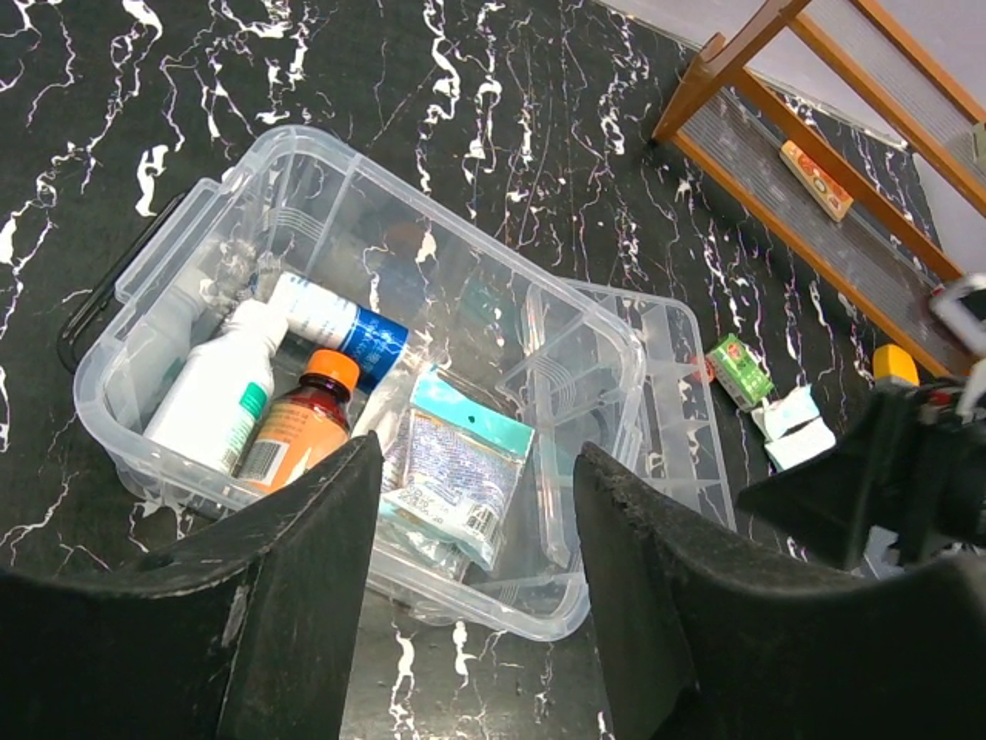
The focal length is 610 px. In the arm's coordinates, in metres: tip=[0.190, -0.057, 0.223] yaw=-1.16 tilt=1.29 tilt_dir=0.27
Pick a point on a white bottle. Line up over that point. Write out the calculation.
White bottle: pixel (207, 417)
Where the gripper would land: (304, 541)
Offset right in the picture ~ -0.059 m
Offset up in the picture ~ 0.049 m
Picture right, in the arm's axes = (cos(yaw), sin(yaw)) = (cos(-1.16), sin(-1.16)) = (0.399, -0.917)
Picture up, in the arm's axes = (-sin(yaw), cos(yaw)) = (0.917, 0.399)
Move = offset right * picture right + offset up * picture up = -0.059 * (0.399, -0.917) + 0.049 * (0.917, 0.399) = (0.021, 0.074) m
New position = tip + move = (0.190, -0.057) + (0.021, 0.074) = (0.211, 0.017) m
Distance to move = sqrt(0.021**2 + 0.074**2) = 0.077 m
Lined up already (within 0.02 m)? 0.077 >= 0.02, so no
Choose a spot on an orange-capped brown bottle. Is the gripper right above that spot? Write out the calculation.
Orange-capped brown bottle: pixel (305, 424)
Where the gripper would land: (304, 541)
Offset right in the picture ~ -0.013 m
Offset up in the picture ~ 0.052 m
Picture right, in the arm's axes = (cos(yaw), sin(yaw)) = (cos(-1.16), sin(-1.16)) = (0.399, -0.917)
Picture up, in the arm's axes = (-sin(yaw), cos(yaw)) = (0.917, 0.399)
Move = offset right * picture right + offset up * picture up = -0.013 * (0.399, -0.917) + 0.052 * (0.917, 0.399) = (0.042, 0.033) m
New position = tip + move = (0.190, -0.057) + (0.042, 0.033) = (0.232, -0.024) m
Distance to move = sqrt(0.042**2 + 0.033**2) = 0.053 m
Lined up (within 0.02 m)? 0.053 >= 0.02, so no
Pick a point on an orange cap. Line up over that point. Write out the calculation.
Orange cap: pixel (327, 363)
Where the gripper would land: (304, 541)
Offset right in the picture ~ -0.004 m
Offset up in the picture ~ 0.091 m
Picture right, in the arm's axes = (cos(yaw), sin(yaw)) = (cos(-1.16), sin(-1.16)) = (0.399, -0.917)
Picture up, in the arm's axes = (-sin(yaw), cos(yaw)) = (0.917, 0.399)
Move = offset right * picture right + offset up * picture up = -0.004 * (0.399, -0.917) + 0.091 * (0.917, 0.399) = (0.082, 0.040) m
New position = tip + move = (0.190, -0.057) + (0.082, 0.040) = (0.272, -0.017) m
Distance to move = sqrt(0.082**2 + 0.040**2) = 0.091 m
Lined up already (within 0.02 m)? 0.091 >= 0.02, so no
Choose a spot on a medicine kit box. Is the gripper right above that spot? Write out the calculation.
Medicine kit box: pixel (587, 363)
Where the gripper would land: (304, 541)
Offset right in the picture ~ 0.125 m
Offset up in the picture ~ 0.093 m
Picture right, in the arm's axes = (cos(yaw), sin(yaw)) = (cos(-1.16), sin(-1.16)) = (0.399, -0.917)
Picture up, in the arm's axes = (-sin(yaw), cos(yaw)) = (0.917, 0.399)
Move = offset right * picture right + offset up * picture up = 0.125 * (0.399, -0.917) + 0.093 * (0.917, 0.399) = (0.135, -0.078) m
New position = tip + move = (0.190, -0.057) + (0.135, -0.078) = (0.325, -0.135) m
Distance to move = sqrt(0.135**2 + (-0.078)**2) = 0.156 m
Lined up (within 0.02 m)? 0.156 >= 0.02, so no
